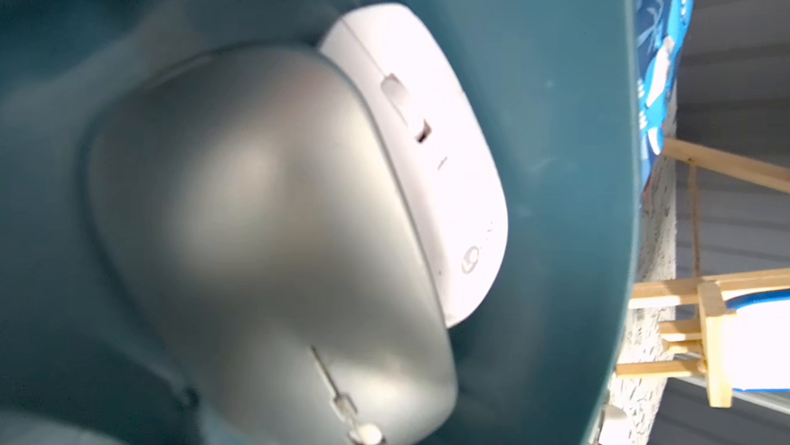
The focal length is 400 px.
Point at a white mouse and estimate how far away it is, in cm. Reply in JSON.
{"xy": [384, 48], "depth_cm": 9.9}
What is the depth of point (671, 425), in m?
0.735
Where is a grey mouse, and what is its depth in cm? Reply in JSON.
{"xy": [246, 163], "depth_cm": 6.8}
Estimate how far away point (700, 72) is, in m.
0.424
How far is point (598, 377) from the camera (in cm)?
13.2
